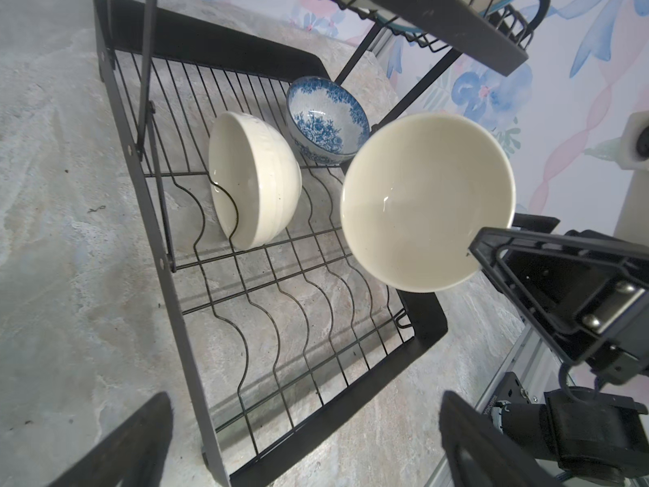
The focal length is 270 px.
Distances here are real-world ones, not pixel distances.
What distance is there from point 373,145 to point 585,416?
38.3cm

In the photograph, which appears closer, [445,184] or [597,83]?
[445,184]

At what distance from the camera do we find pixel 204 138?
326 millimetres

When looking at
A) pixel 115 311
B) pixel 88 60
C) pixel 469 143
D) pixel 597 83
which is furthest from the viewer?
pixel 597 83

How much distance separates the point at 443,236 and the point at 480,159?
5.5cm

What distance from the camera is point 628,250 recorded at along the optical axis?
14.3cm

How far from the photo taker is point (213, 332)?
9.79 inches

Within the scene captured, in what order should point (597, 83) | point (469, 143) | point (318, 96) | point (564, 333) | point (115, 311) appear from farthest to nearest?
point (597, 83) > point (318, 96) > point (115, 311) > point (469, 143) > point (564, 333)

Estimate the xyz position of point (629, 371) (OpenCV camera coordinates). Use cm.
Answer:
(16.1, 6.3, 15.5)

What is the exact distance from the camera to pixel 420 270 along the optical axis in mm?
212

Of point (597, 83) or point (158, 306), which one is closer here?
point (158, 306)

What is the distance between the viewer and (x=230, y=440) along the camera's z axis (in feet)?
0.731

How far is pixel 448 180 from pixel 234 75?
1.139ft

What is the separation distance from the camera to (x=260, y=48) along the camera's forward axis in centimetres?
35.7

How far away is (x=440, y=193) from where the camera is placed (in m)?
0.218

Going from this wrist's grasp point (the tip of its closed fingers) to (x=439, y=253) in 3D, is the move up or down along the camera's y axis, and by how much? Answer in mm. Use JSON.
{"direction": "up", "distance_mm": 46}

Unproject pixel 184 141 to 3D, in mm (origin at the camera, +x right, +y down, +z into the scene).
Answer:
(-164, -111, 310)

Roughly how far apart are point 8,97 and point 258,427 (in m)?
0.356

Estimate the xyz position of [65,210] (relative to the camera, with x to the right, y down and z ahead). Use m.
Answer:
(-0.222, -0.026, 0.219)

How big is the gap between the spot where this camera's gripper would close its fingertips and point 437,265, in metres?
0.150

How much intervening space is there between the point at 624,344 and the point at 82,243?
36.9 centimetres

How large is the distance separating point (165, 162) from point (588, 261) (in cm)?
34.9

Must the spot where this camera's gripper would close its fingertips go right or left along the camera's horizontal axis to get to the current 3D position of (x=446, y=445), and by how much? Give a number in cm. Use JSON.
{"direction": "right", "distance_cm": 4.7}

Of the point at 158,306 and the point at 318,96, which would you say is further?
the point at 318,96

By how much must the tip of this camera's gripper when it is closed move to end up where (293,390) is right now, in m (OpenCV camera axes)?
(-0.025, 0.085, 0.178)

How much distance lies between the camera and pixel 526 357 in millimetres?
545

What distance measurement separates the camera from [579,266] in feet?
0.523
